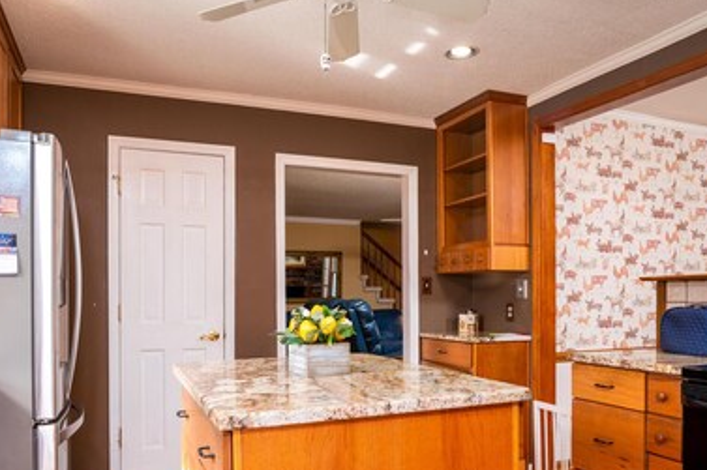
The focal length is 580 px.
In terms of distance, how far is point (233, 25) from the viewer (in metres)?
2.89

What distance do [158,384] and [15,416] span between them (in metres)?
1.49

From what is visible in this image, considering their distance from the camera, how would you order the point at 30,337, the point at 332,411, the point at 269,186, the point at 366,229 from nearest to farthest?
the point at 332,411 < the point at 30,337 < the point at 269,186 < the point at 366,229

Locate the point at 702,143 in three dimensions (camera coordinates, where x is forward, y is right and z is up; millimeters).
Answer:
(4901, 2861, 730)

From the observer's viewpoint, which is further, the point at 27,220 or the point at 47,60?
the point at 47,60

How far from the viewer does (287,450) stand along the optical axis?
127 cm

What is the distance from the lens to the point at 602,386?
7.90 feet

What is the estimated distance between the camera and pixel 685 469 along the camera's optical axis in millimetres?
2009

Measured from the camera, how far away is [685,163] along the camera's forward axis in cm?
480

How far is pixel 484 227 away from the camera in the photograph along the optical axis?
4.19 meters

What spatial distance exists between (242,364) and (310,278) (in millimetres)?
7990

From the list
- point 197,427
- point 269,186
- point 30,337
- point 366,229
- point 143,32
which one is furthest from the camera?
point 366,229

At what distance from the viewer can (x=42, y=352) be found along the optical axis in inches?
80.5

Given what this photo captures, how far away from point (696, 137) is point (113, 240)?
4544mm

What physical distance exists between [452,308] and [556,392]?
100cm

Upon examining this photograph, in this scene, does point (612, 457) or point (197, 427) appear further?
point (612, 457)

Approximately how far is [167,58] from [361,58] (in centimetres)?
105

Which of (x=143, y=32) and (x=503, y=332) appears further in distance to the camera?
(x=503, y=332)

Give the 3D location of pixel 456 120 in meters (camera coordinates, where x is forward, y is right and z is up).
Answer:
(4.20, 0.72, 0.79)

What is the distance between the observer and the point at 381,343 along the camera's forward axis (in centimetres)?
604

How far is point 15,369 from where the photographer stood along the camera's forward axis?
2005mm

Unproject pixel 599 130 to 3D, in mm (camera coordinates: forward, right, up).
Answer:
(4396, 1807, 752)

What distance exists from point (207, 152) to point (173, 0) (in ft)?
3.99
